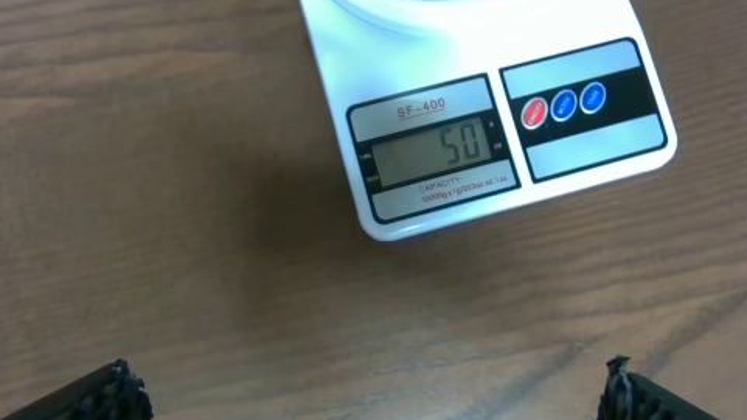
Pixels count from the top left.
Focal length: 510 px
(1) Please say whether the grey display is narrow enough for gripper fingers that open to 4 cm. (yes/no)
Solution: Yes.
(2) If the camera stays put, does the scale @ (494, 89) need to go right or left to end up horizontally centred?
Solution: Left.
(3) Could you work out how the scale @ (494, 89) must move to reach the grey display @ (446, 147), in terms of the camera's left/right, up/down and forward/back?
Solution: Left: 2.3 cm, down: 2.7 cm, back: 0.4 cm.
